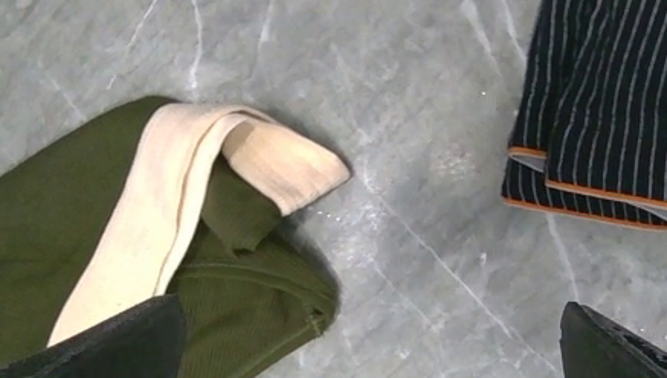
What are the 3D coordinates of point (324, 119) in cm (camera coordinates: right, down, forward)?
(-0.3, -3.0, 29.3)

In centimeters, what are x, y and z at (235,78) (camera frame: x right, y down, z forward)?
(-4.2, -4.9, 30.2)

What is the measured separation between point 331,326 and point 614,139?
5.75 inches

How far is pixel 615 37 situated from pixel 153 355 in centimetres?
20.2

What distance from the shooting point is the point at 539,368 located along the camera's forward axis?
27.5 centimetres

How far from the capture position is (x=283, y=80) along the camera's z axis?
297 mm

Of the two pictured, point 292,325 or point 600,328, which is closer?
point 600,328

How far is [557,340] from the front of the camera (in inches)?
10.72

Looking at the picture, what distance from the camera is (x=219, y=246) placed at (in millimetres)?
297

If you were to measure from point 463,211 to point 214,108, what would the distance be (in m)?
0.112

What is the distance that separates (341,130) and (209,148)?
0.187 ft

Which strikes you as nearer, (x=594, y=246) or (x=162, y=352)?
(x=162, y=352)

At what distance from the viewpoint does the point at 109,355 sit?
0.114 meters

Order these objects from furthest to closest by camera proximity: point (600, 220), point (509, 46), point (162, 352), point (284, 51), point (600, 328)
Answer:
1. point (284, 51)
2. point (509, 46)
3. point (600, 220)
4. point (162, 352)
5. point (600, 328)

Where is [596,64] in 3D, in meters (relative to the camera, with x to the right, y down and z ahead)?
(0.097, -0.046, 0.239)

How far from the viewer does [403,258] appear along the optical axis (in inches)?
11.31

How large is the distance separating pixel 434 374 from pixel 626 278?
0.305 ft

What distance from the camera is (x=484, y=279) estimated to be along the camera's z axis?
0.279 meters

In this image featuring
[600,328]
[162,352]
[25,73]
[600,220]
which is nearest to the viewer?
[600,328]

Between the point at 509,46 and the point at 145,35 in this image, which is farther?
the point at 145,35

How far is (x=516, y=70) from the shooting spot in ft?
0.890

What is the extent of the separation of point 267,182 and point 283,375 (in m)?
0.094

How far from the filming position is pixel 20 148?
331 mm
